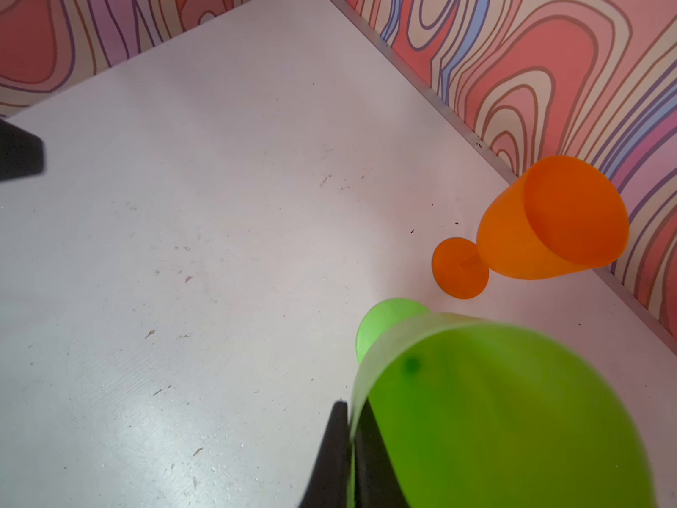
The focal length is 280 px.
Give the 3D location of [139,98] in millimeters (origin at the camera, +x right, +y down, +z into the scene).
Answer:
(-268, -198, 393)

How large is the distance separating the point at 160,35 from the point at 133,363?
47.9cm

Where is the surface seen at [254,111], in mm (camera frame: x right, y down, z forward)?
(-117, -186, 401)

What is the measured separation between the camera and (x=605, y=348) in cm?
34.5

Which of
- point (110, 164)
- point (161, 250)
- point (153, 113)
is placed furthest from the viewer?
point (153, 113)

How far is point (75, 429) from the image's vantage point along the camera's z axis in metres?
0.283

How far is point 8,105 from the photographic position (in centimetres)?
41.5

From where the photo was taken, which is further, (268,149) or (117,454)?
(268,149)

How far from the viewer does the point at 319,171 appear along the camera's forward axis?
38.3 cm

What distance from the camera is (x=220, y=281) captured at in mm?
332

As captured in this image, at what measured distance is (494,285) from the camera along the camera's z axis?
35.7cm

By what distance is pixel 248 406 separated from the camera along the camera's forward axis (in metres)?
0.299

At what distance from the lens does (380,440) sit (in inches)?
2.88

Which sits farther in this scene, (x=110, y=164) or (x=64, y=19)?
(x=64, y=19)

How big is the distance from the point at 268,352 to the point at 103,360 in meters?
0.166

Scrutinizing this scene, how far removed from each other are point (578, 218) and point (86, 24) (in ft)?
2.092

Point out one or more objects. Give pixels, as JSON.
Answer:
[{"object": "green wine glass", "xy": [484, 418]}]

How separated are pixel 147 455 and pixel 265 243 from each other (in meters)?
0.228
